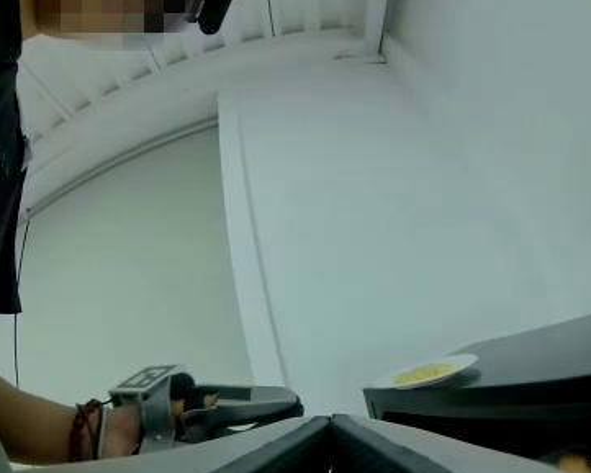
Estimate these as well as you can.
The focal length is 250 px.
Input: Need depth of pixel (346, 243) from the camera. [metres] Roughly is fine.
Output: Its depth is about 0.89 m.
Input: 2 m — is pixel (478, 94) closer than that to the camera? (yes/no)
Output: Yes.
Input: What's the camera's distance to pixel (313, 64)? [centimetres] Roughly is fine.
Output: Roughly 145 cm.
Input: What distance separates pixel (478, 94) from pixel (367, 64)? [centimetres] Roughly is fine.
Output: About 83 cm, straight-line.
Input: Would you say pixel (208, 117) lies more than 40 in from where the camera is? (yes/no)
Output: Yes.
